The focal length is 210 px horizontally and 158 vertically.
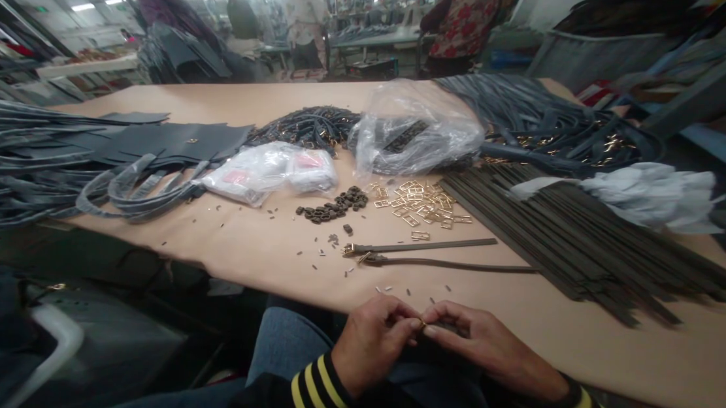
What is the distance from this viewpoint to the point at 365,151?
46.8cm

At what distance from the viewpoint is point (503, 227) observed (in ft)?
1.299

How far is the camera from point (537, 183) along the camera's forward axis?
0.424m

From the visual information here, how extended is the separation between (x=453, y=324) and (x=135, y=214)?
0.621 meters

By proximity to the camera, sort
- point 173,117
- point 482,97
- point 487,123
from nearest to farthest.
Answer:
point 487,123
point 482,97
point 173,117

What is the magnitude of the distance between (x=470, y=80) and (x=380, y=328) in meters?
1.149

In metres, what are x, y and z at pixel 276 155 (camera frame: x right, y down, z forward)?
(-0.197, -0.148, 0.442)

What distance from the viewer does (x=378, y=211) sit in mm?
426

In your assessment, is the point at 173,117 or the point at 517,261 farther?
the point at 173,117

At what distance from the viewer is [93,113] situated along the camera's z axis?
3.639ft

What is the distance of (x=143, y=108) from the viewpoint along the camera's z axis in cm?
116.9

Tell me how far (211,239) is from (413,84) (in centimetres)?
53.8

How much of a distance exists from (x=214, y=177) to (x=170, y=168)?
0.202 meters

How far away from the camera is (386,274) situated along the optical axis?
0.335 m

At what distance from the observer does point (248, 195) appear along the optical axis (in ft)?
1.376

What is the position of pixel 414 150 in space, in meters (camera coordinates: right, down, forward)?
(0.107, -0.156, 0.474)

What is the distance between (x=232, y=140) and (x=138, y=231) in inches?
18.11

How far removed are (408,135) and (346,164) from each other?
0.179 metres

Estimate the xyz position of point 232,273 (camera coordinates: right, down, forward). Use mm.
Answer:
(-223, 156, 325)

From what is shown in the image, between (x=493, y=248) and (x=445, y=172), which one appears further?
(x=445, y=172)

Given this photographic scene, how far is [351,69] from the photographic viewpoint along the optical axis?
2.023 metres

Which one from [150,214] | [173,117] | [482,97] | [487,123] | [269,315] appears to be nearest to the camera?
[269,315]
